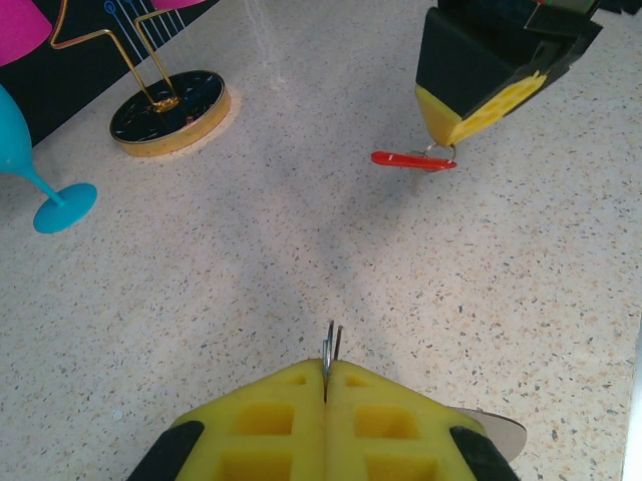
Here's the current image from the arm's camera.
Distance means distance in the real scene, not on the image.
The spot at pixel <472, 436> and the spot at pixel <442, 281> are 8.8 inches apart.
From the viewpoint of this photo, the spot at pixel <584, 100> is 13.9 inches away.
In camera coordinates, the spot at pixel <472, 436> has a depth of 2.4 inches.
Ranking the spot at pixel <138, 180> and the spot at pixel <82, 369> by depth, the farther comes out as the spot at pixel <138, 180>.
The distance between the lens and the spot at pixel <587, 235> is 10.7 inches.
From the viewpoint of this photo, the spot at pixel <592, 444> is 7.8 inches away.
